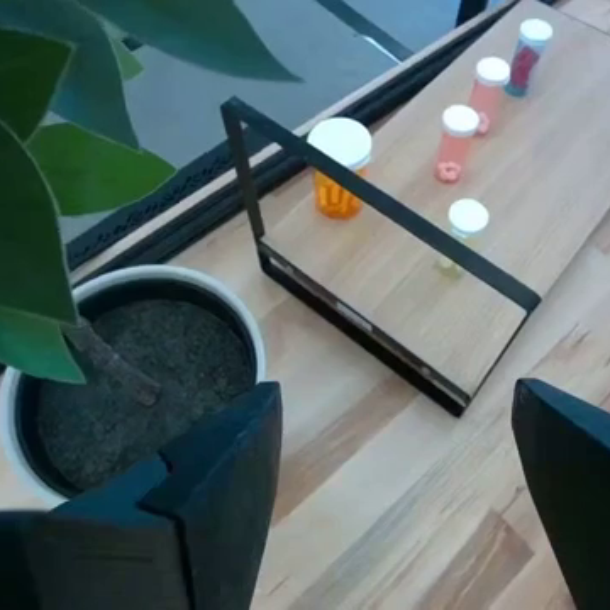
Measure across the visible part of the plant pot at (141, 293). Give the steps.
True size ≈ 13.1 cm
Opposite edges: (2, 441), (232, 294)
Apparent size = √((232 − 2)² + (441 − 294)²) = 273 px
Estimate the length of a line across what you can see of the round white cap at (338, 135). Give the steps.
True size ≈ 4.6 cm
Opposite edges: (319, 123), (371, 156)
Apparent size = √((371 − 319)² + (156 − 123)²) = 62 px
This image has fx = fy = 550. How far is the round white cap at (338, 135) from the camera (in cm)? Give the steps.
Depth = focal length × true size ÷ apparent size = 550 × 4.6 ÷ 62 = 40.8 cm
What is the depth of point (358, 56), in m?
1.809
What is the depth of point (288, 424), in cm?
40.7
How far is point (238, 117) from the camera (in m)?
0.306
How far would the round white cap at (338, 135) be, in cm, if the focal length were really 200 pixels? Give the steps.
Depth = focal length × true size ÷ apparent size = 200 × 4.6 ÷ 62 = 14.8 cm
